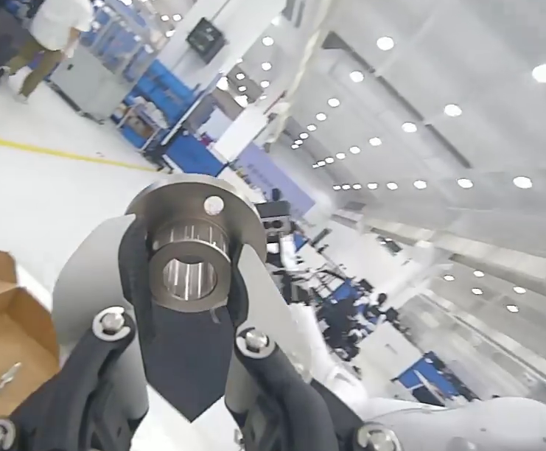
Query: Quick one: the surface at (25, 435) or the surface at (37, 270), which is farther out from the camera? Answer in a sentence.
Result: The surface at (37, 270) lies farther out.
Query: How far apart, point to point, are the surface at (37, 270) and the surface at (33, 175)? I need it in metres. Tell me briefly.
Result: 1.27 metres or so.
Query: How far off is the surface at (196, 25) from whoever took this picture? I need it in metres. Tell me briefly.
Result: Somewhere near 6.34 metres.
Query: Tell me the distance between the camera and the surface at (1, 37). I need it in metres. Tell me briefly.
Result: Depth: 3.57 metres.
Query: Work out how far the surface at (70, 142) is from the camera's viewpoint. I need it in metres. Tell me briefly.
Result: Depth: 4.09 metres.
Query: Camera distance of the surface at (33, 175)? I need it in metres. Answer in a sentence.
Result: It's about 2.64 metres away.
Query: Depth reading at the surface at (103, 208)? I need it in metres. Answer in a sentence.
Result: The depth is 3.37 metres.
Query: Tell me the distance between the surface at (196, 25) and the surface at (103, 208). I need it in metres. Tell me briefly.
Result: Close to 4.51 metres.
